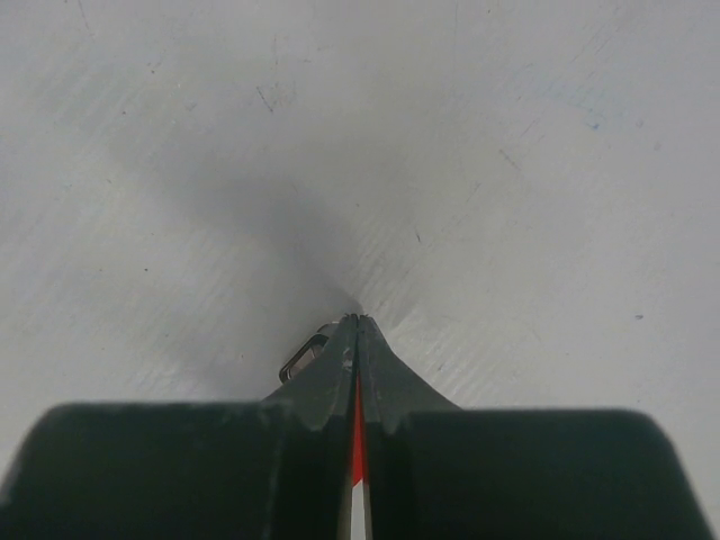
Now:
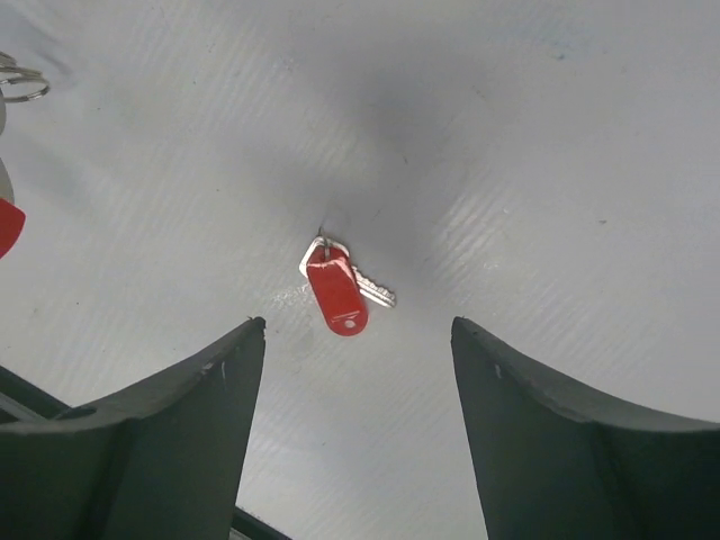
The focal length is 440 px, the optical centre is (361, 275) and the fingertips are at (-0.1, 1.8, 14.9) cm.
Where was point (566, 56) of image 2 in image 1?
[600, 126]
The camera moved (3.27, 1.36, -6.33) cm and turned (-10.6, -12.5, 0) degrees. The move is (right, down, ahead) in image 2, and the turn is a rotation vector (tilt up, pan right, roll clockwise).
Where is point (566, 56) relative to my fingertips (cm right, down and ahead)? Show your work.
Match in image 1: (600, 126)
Lens distortion: small
Without the rotation = (600, 126) rotated by (10.6, 12.5, 0) degrees = (777, -9)
Disparity in x = 777 − 566 = 211 px
Pixels from centre = 777 − 361 = 416 px
Depth = (focal length × move right − pixels from centre × move ahead) / disparity = (440 × 3.27 − 416 × (-6.33)) / 211 = (1438.8 − (-2633.28)) / 211 = 4072.08 / 211 = 19.3 cm
Right of the camera = (x − centre x) × depth / focal length = (566 − 361) × 19.3 / 440 = 9.0 cm
Down from the camera = (y − centre y) × depth / focal length = (56 − 275) × 19.3 / 440 = -9.6 cm
Offset = (right, down, depth) − fingertips = (9.0, -9.6, 19.3) − (-0.1, 1.8, 14.9) = (9.1, -11.4, 4.4) cm
Would closing now pinch that exact spot? no
